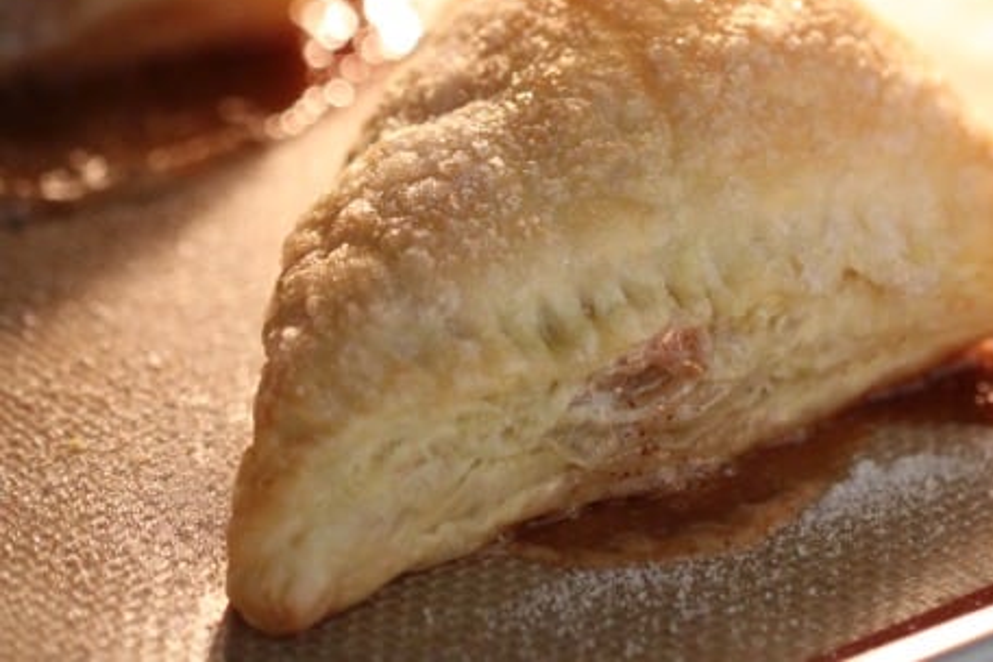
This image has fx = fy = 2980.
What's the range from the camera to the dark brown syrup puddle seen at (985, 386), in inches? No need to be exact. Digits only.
15
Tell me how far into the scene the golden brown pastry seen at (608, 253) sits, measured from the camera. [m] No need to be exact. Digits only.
0.36
